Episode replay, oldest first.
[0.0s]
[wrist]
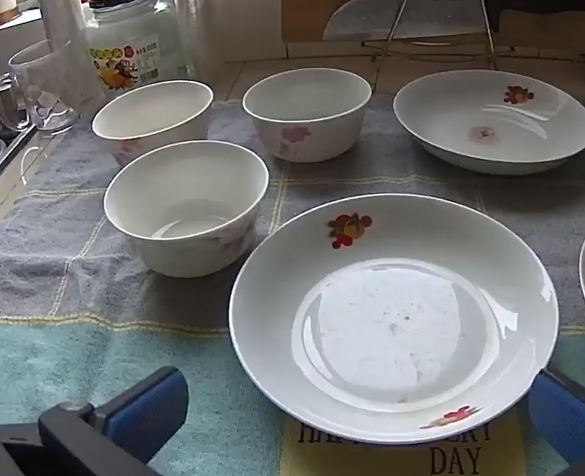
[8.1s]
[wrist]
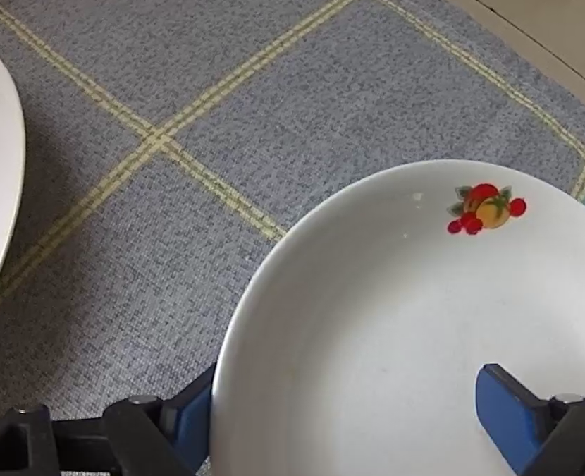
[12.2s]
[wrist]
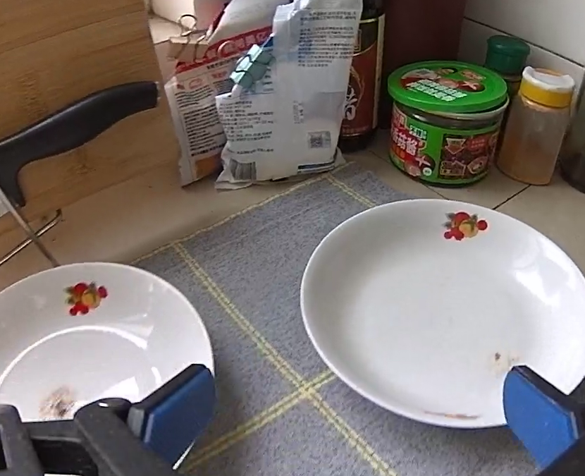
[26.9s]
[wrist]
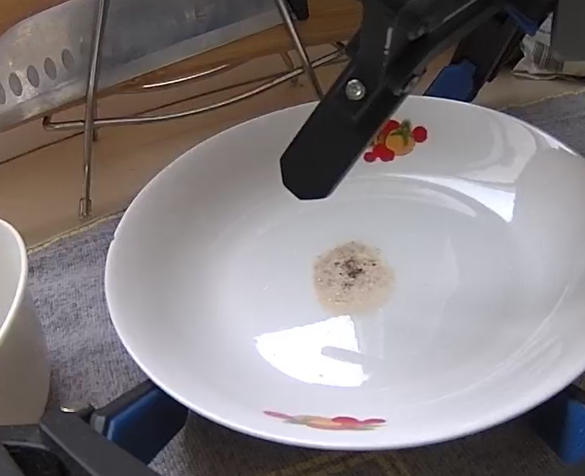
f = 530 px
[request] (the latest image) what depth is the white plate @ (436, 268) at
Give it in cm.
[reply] About 17.6 centimeters.
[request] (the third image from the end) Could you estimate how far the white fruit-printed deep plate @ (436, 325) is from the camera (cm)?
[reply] Its depth is about 16.6 centimeters.
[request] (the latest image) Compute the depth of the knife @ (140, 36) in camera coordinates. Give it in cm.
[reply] About 23.3 centimeters from the camera.
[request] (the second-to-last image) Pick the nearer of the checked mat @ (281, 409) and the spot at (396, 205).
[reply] Looks like the checked mat @ (281, 409).
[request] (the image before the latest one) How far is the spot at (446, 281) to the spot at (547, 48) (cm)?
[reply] I'd say 25.8 centimeters.
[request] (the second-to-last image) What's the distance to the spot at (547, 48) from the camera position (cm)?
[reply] 42.6 centimeters, roughly.
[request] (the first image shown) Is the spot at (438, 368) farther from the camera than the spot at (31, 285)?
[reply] no
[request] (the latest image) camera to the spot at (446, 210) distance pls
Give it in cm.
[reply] It's 19.5 centimeters away.
